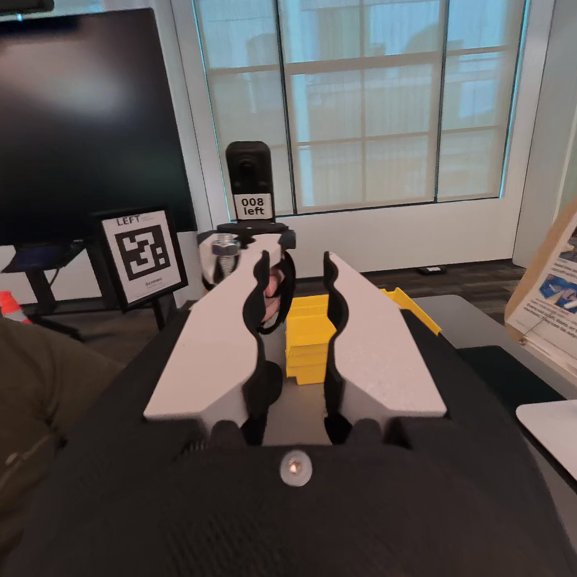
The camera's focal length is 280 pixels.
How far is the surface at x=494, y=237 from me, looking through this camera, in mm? around 3021 mm
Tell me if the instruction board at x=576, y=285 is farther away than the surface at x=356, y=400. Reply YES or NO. YES
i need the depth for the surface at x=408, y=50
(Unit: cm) around 245.3 cm
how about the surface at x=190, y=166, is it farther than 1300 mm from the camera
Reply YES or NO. YES
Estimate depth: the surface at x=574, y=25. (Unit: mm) around 2108 mm
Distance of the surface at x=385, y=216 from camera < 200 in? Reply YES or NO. YES
